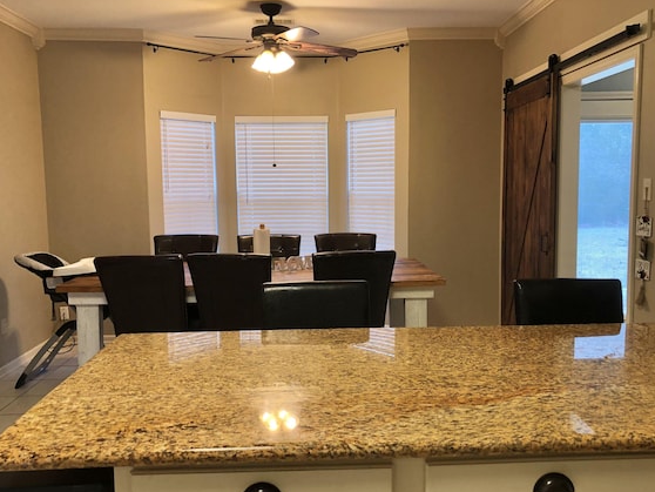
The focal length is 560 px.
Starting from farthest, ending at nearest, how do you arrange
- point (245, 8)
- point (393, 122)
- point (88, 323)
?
1. point (393, 122)
2. point (245, 8)
3. point (88, 323)

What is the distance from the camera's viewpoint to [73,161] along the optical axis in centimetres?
465

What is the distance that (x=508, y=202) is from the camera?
454 cm

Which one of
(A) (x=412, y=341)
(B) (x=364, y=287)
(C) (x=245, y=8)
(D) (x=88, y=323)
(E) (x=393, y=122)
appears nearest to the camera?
(A) (x=412, y=341)

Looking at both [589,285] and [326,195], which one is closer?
[589,285]

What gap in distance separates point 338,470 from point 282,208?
174 inches

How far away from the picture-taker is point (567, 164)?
12.0 ft

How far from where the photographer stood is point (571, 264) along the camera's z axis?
3.74 metres

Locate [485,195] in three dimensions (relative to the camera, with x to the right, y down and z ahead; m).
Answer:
(1.35, -0.43, 4.75)

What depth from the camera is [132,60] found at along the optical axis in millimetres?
4598

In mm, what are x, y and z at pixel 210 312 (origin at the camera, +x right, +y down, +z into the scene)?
(-574, 329, 2756)

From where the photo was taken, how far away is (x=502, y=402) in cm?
116

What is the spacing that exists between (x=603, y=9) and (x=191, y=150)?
135 inches

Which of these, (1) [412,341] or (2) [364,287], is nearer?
(1) [412,341]

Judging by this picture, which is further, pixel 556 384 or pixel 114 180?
pixel 114 180

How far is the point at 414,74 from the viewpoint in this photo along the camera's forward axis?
15.1 ft

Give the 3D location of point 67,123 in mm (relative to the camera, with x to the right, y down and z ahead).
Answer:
(-2135, -1003, 4615)

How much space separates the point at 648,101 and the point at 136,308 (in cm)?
266

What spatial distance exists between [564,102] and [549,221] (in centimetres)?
78

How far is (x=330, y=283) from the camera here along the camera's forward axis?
2.01 metres

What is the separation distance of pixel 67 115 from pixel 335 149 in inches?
90.6

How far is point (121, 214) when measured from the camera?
4728 mm

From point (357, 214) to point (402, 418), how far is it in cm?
418
